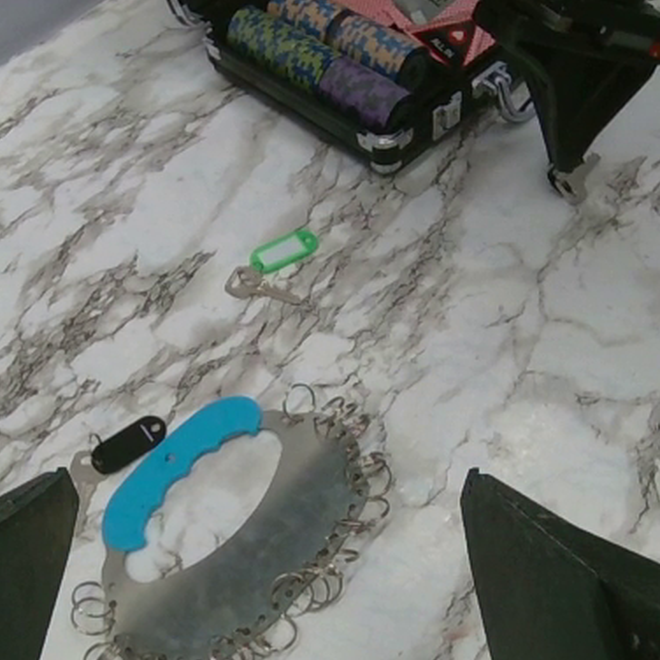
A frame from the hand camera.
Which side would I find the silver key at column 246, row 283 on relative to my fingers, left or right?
left
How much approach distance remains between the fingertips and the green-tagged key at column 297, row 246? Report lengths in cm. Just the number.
30.5
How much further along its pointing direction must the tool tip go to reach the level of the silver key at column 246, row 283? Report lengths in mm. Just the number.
279
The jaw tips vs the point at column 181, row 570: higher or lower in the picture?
higher
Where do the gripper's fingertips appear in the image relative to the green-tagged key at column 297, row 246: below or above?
below
